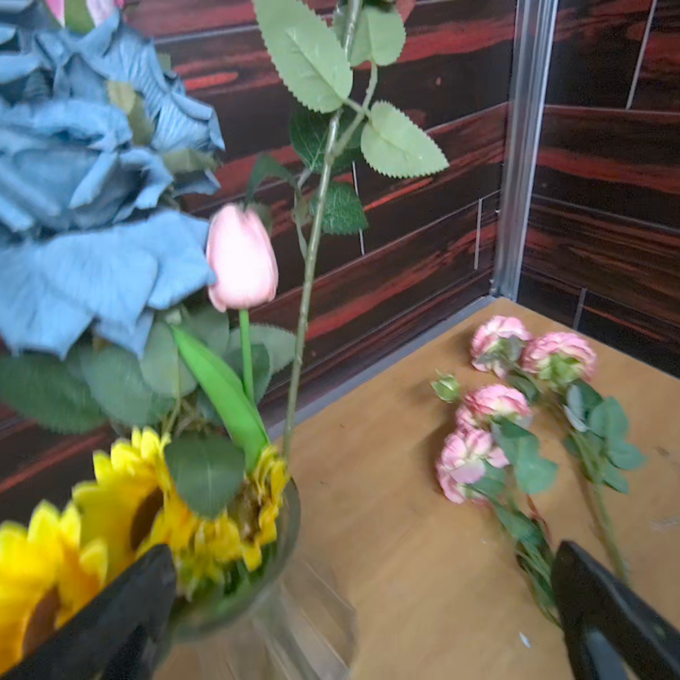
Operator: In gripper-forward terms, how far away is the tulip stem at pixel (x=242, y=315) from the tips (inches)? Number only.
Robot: 4.3
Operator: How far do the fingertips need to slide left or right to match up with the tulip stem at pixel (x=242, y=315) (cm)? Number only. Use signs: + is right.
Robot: -5.5
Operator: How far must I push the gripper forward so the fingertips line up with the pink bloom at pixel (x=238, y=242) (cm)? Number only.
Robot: 10.4
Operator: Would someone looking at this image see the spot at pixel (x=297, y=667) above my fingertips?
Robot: no
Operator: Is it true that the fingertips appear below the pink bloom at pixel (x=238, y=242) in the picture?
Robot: yes
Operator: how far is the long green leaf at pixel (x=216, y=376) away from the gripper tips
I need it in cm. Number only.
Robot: 11.6
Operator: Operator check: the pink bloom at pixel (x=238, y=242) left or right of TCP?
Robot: left
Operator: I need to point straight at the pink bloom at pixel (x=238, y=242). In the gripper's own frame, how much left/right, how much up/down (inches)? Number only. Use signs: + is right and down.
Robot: [-2.0, -2.0]
